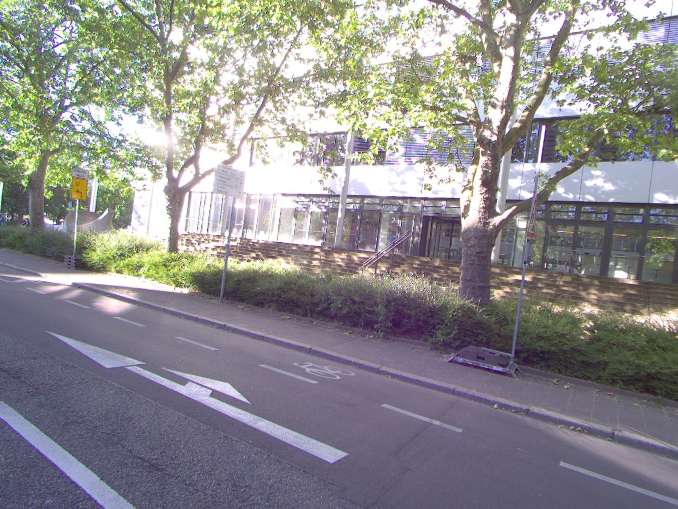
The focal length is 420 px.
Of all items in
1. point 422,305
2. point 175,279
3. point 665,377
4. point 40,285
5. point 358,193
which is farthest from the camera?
point 358,193

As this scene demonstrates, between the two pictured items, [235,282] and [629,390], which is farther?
[235,282]

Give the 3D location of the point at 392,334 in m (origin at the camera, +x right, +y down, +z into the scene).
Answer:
(1.14, 1.64, 8.80)

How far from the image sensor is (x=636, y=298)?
12860 mm

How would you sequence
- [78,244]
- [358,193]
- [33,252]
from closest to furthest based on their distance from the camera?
[78,244], [33,252], [358,193]

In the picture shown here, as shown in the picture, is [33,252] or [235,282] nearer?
[235,282]

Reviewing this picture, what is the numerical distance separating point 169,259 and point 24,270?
15.5 feet

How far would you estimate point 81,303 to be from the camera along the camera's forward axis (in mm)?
9379

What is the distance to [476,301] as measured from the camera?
842 cm

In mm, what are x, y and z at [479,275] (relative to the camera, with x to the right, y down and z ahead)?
(2888, 408, 8512)

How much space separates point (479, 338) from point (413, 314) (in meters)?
1.37

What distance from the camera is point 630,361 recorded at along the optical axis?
6650mm

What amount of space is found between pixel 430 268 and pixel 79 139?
19848 mm

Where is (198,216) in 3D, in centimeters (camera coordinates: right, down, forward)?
(-1082, -281, 3253)

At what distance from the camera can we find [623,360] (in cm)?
685

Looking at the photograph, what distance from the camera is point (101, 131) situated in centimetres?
2144

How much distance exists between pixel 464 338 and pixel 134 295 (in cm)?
835

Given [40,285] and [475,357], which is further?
[40,285]

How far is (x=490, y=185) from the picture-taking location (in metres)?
8.56

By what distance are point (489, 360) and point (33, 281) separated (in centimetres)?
1224

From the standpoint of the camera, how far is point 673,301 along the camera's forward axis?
40.6 ft

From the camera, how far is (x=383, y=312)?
8.55 m

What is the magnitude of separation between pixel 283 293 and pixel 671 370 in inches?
315
